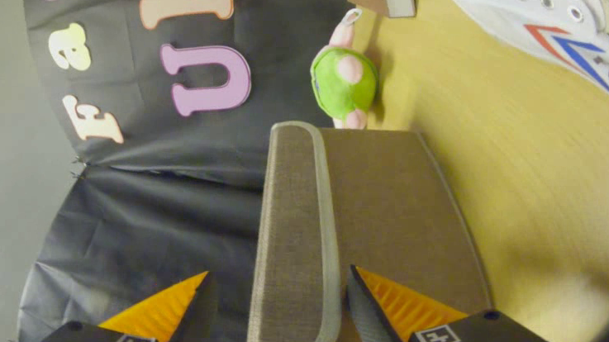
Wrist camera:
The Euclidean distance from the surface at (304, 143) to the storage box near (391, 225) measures 11.3 centimetres.
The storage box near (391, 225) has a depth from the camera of 19.7 centimetres.
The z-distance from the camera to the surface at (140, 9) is 62.6 centimetres.
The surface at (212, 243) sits 95.9 centimetres from the camera.
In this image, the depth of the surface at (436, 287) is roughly 15.9 centimetres.
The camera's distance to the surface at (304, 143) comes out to 24.7 centimetres.
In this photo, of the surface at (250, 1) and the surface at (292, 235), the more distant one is the surface at (250, 1).
